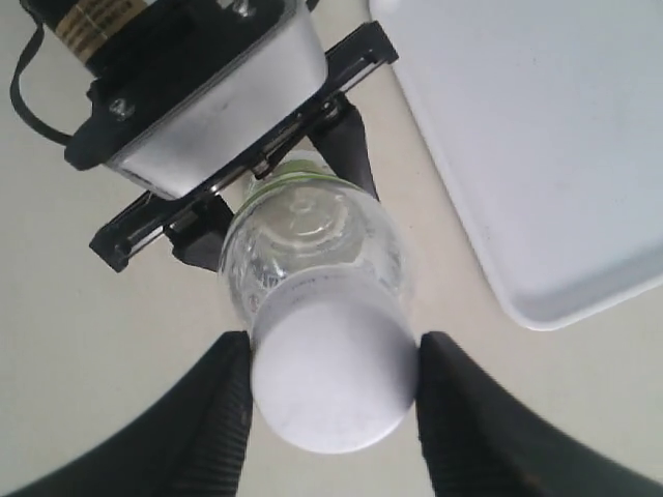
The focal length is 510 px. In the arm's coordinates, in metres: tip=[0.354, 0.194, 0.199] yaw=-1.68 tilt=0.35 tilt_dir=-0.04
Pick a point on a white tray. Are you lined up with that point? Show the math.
White tray: pixel (539, 136)
Where the gripper would land: (334, 276)
Error right in the image ≈ 0.135 m
Error up in the image ≈ 0.097 m
Image right, in the arm's axes = (cos(yaw), sin(yaw)) = (cos(-1.68), sin(-1.68)) = (-0.109, -0.994)
Image up, in the arm's axes = (-sin(yaw), cos(yaw)) = (0.994, -0.109)
Move = error right · image right + error up · image up = 0.135 · (-0.109, -0.994) + 0.097 · (0.994, -0.109) = (0.082, -0.145) m
New position = tip + move = (0.354, 0.194) + (0.082, -0.145) = (0.436, 0.049) m
Distance to move = √(0.082² + (-0.145)²) = 0.167 m
Lined up (within 0.02 m)? 0.167 ≥ 0.02, so no
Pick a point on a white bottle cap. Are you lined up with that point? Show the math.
White bottle cap: pixel (332, 374)
Where the gripper would land: (334, 276)
Error right in the image ≈ -0.002 m
Error up in the image ≈ 0.007 m (measured parallel to the ground, though from here the point appears below the landing spot)
Image right, in the arm's axes = (cos(yaw), sin(yaw)) = (cos(-1.68), sin(-1.68)) = (-0.109, -0.994)
Image up, in the arm's axes = (-sin(yaw), cos(yaw)) = (0.994, -0.109)
Move = error right · image right + error up · image up = -0.002 · (-0.109, -0.994) + 0.007 · (0.994, -0.109) = (0.007, 0.001) m
New position = tip + move = (0.354, 0.194) + (0.007, 0.001) = (0.361, 0.195) m
Distance to move = √(0.007² + 0.001²) = 0.007 m
Lined up (within 0.02 m)? 0.007 < 0.02, so yes
